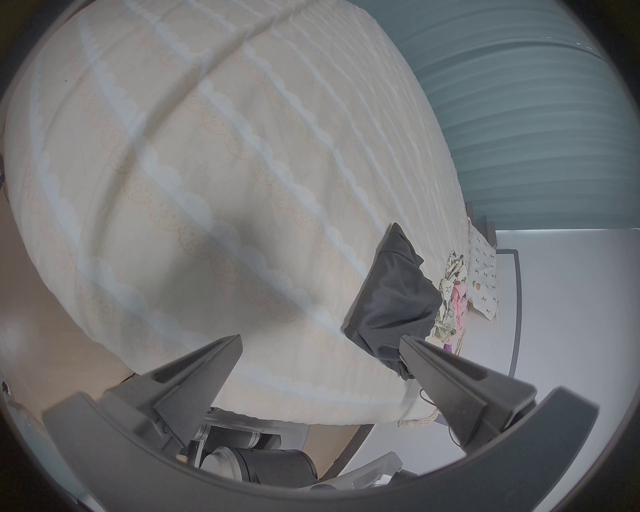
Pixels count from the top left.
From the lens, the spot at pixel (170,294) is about 0.09 metres away.
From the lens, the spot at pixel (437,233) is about 0.46 metres away.
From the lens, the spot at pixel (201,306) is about 0.10 metres away.
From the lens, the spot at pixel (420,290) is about 0.30 metres away.
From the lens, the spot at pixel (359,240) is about 0.21 metres away.
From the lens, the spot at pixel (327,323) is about 0.18 metres away.
